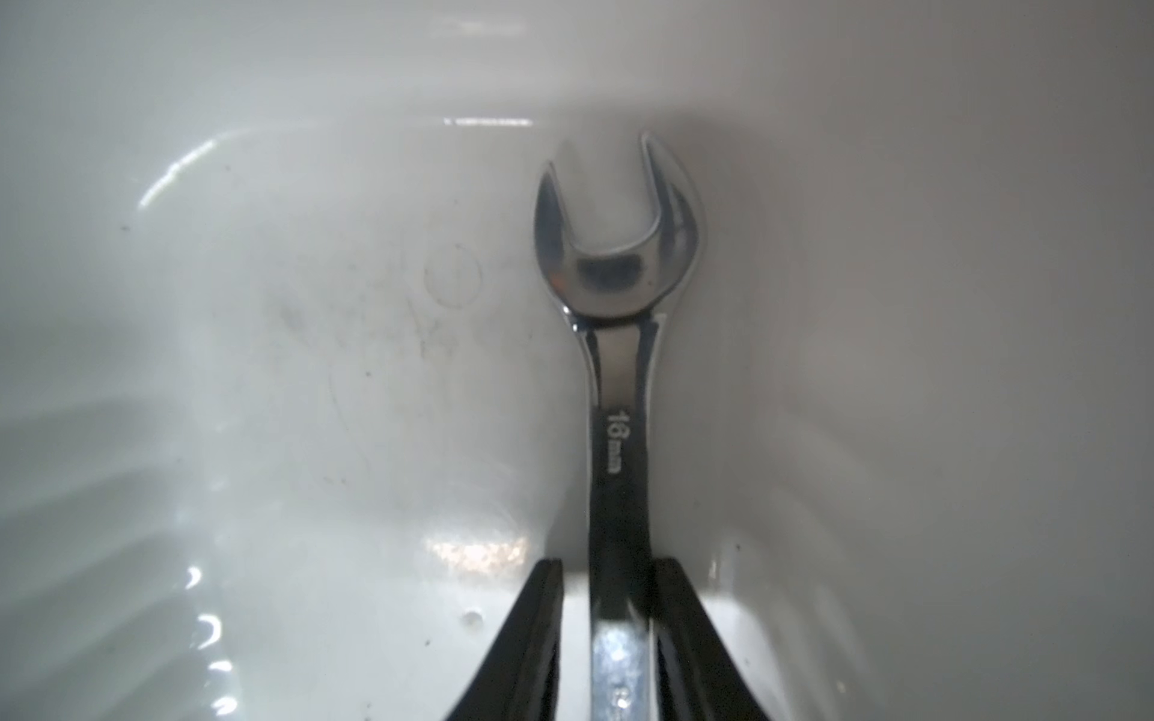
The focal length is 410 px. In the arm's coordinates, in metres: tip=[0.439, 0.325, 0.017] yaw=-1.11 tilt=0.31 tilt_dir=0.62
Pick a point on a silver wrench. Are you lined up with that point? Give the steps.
Silver wrench: pixel (618, 349)
Where the gripper would land: (584, 584)
Error right in the image ≈ 0.007 m
Error up in the image ≈ 0.055 m
Image right, in the arm's axes = (cos(yaw), sin(yaw)) = (cos(-1.11), sin(-1.11)) = (0.445, -0.896)
Image up, in the arm's axes = (-sin(yaw), cos(yaw)) = (0.896, 0.445)
Move = error right × image right + error up × image up = 0.007 × (0.445, -0.896) + 0.055 × (0.896, 0.445) = (0.052, 0.018) m
Target = tip + move = (0.439, 0.325) + (0.052, 0.018) = (0.491, 0.343) m
Length of the move = √(0.052² + 0.018²) = 0.055 m
Lined up (within 0.02 m)? 0.055 ≥ 0.02, so no
